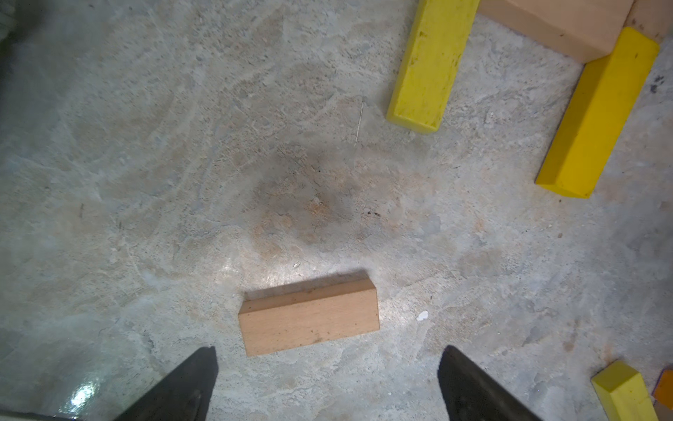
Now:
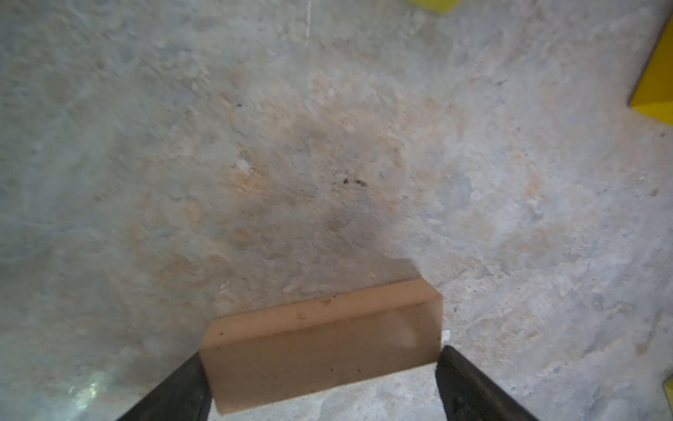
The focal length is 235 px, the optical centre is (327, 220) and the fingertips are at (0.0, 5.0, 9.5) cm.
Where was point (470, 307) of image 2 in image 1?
[441, 297]
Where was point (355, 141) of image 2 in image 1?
[375, 192]
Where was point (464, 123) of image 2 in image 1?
[436, 187]
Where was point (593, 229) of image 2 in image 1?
[521, 255]
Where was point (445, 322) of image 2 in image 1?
[424, 305]
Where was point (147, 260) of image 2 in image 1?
[260, 245]
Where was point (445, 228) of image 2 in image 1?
[424, 244]
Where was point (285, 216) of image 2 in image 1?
[335, 229]
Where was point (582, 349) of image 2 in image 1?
[521, 339]
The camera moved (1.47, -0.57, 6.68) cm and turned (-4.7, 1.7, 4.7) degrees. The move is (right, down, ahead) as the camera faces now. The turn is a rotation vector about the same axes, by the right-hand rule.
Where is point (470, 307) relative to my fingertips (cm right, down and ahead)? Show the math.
Same point in image 1: (441, 297)
Lens distortion: small
Corrected for the turn = (441, 297) rotated by (4.7, -1.7, -4.7) degrees = (435, 266)
Parallax in y = 266 − 307 = -41 px
Pixels from centre = 266 − 220 = 46 px
Depth = (focal length × move down − pixels from centre × move ahead) / parallax = (235 × (-0.57) − 46 × 6.68) / (-41) = (-133.95 − 307.28) / (-41) = -441.23 / (-41) = 10.8 cm
Right of the camera ≈ 6.6 cm
Down from the camera ≈ 3.8 cm
From the fingertips = (right, down, depth) − fingertips = (6.6, 3.8, 10.8) − (0.0, 5.0, 9.5) = (6.6, -1.2, 1.3) cm
Would closing now pinch that exact spot? no
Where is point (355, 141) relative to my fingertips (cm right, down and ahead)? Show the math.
Same point in image 1: (375, 192)
Lens distortion: small
Corrected for the turn = (375, 192) rotated by (4.7, -1.7, -4.7) degrees = (365, 169)
Parallax in y = 169 − 141 = 28 px
Pixels from centre = 169 − 220 = -51 px
Depth = (focal length × move down − pixels from centre × move ahead) / parallax = (235 × (-0.57) − (-51) × 6.68) / 28 = (-133.95 − (-340.68)) / 28 = 206.73 / 28 = 7.4 cm
Right of the camera ≈ 0.9 cm
Down from the camera ≈ -2.3 cm
From the fingertips = (right, down, depth) − fingertips = (0.9, -2.3, 7.4) − (0.0, 5.0, 9.5) = (0.9, -7.3, -2.1) cm
Would closing now pinch that exact spot? no
